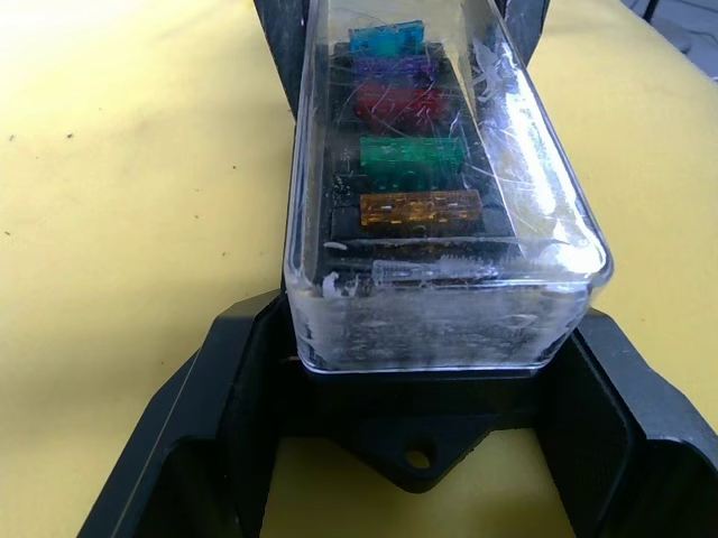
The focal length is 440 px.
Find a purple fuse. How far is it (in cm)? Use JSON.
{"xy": [417, 64], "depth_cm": 8.9}
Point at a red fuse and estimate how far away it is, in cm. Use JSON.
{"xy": [389, 109], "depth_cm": 8.1}
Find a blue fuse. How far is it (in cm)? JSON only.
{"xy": [393, 39], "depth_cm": 9.5}
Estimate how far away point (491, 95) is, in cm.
8.2
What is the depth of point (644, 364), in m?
0.063
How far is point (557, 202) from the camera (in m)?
0.065
